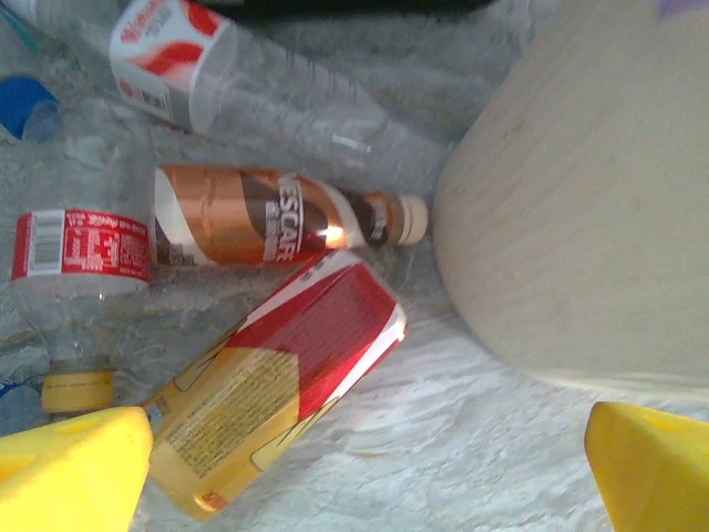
Question: Which sideways direction should the gripper take to stay clear of the blue cap at (23, 93)?
Answer: right

Question: In this view, is the label at (74, 241) located to the left of the fingertips?
Answer: yes

Question: Does the gripper undershoot the label at (74, 241) with its fingertips when it advances 5 centimeters in its pointing direction?
Answer: yes

Question: Quick question: up or down in the image to get the gripper closer to the blue cap at (23, 93)?
Answer: up

